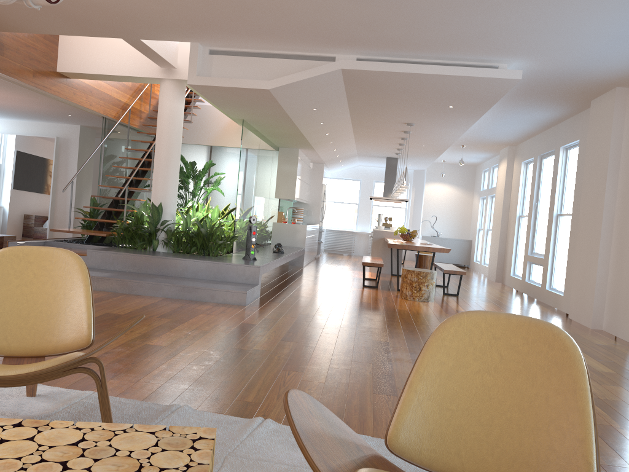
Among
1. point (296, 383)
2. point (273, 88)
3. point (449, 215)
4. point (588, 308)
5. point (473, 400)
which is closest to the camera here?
point (473, 400)

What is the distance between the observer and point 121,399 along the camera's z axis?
269cm

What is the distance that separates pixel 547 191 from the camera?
8.73 meters

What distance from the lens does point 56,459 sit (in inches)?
38.1

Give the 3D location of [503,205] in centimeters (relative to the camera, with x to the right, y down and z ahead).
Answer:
(374, -60, 1078)

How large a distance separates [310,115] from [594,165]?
11.8 ft

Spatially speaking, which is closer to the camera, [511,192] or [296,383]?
[296,383]

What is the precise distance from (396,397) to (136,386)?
4.73 ft

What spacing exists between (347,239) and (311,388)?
12.4 m

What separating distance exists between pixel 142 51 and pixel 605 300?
5967 mm

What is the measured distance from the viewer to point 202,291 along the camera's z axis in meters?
5.71

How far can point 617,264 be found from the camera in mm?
5915

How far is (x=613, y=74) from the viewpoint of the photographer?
560 cm

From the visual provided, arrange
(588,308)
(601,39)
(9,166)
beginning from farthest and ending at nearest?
(9,166)
(588,308)
(601,39)

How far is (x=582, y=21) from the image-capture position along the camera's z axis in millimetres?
4299

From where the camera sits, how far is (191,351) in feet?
12.2

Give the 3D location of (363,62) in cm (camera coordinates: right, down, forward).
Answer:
(51, -177, 557)

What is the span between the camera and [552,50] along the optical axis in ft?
16.5

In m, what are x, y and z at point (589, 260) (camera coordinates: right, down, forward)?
(3.20, 0.28, 6.33)

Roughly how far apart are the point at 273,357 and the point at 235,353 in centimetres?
26

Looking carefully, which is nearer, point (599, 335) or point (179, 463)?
point (179, 463)

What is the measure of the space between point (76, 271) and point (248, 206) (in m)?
5.94

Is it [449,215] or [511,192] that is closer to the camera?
[511,192]
